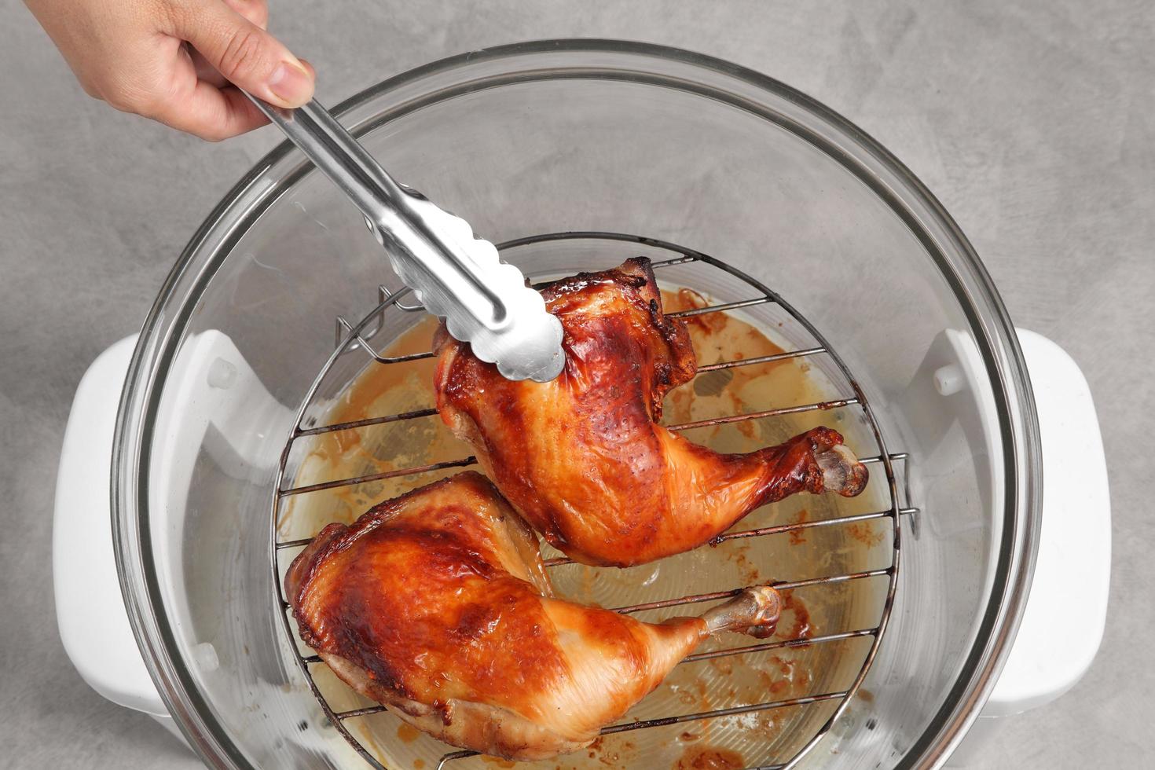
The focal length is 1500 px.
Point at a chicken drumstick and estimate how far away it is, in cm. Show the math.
Position in the image: (483, 625)
Edges: (285, 576), (764, 635)
Size in pixels = sqrt((764 - 285)**2 + (635 - 576)**2) = 483 px
Physical size ~ 18.7 cm
Distance = focal length * physical size / size in pixels = 1500 * 18.7 / 483 = 58.1 cm
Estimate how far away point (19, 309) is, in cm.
82.2
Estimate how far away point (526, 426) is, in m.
0.584
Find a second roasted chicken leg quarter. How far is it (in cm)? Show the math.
Position in the image: (616, 432)
Edges: (439, 363), (852, 494)
Size in pixels = sqrt((852 - 439)**2 + (494 - 363)**2) = 433 px
Physical size ~ 17.1 cm
Distance = focal length * physical size / size in pixels = 1500 * 17.1 / 433 = 59.2 cm
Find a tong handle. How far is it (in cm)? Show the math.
Position in the image: (390, 210)
Edges: (246, 93), (500, 326)
Size in pixels = sqrt((500 - 246)**2 + (326 - 93)**2) = 345 px
Physical size ~ 12.2 cm
Distance = focal length * physical size / size in pixels = 1500 * 12.2 / 345 = 53.0 cm
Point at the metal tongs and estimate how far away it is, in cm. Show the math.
Position in the image: (435, 252)
Edges: (248, 95), (555, 374)
Size in pixels = sqrt((555 - 248)**2 + (374 - 95)**2) = 415 px
Physical size ~ 14.8 cm
Distance = focal length * physical size / size in pixels = 1500 * 14.8 / 415 = 53.5 cm
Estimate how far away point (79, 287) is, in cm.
82.3
